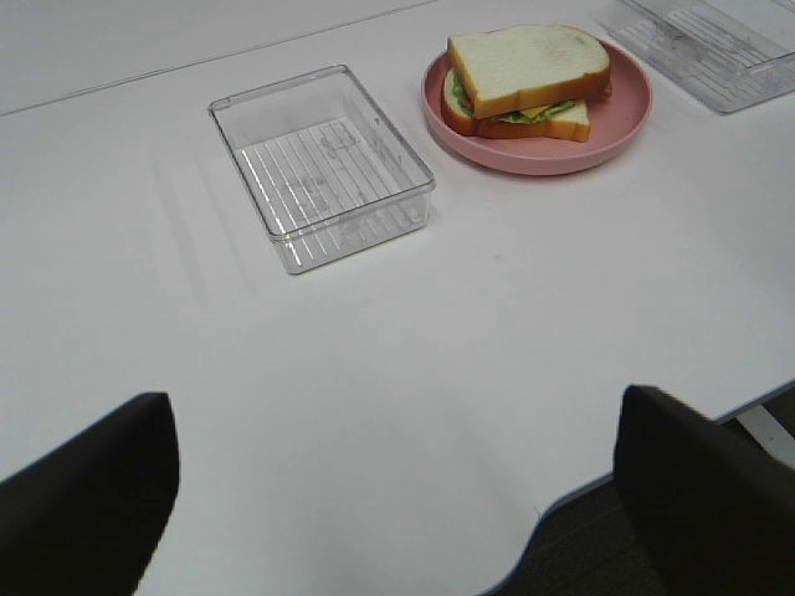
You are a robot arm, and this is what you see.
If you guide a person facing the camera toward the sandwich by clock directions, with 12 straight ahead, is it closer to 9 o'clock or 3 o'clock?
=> 9 o'clock
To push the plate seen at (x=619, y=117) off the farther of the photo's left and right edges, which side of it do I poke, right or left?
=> right
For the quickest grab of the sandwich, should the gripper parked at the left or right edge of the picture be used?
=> right
